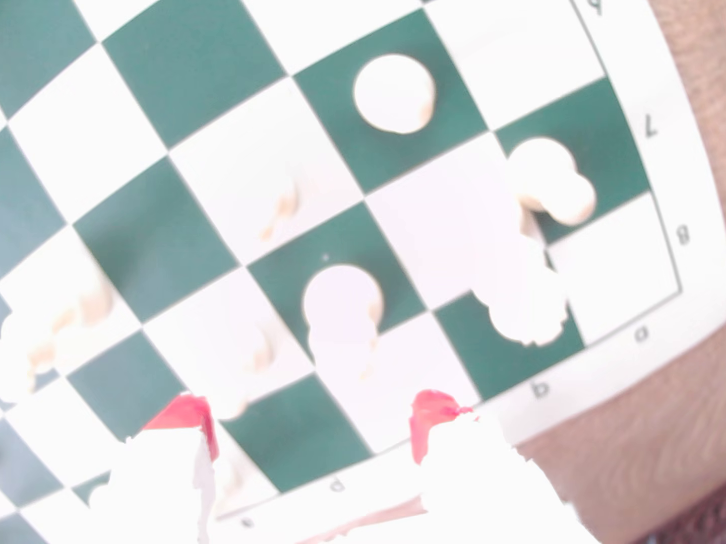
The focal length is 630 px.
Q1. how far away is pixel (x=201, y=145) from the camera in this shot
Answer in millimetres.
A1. 153mm

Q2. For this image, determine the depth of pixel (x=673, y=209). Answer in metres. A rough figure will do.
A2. 0.16m

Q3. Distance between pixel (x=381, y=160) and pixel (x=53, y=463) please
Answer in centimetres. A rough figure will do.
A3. 16cm

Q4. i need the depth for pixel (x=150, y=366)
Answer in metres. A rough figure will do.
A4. 0.18m

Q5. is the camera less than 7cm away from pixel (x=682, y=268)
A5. no

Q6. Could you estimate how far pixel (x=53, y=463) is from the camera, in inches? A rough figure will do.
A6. 8in

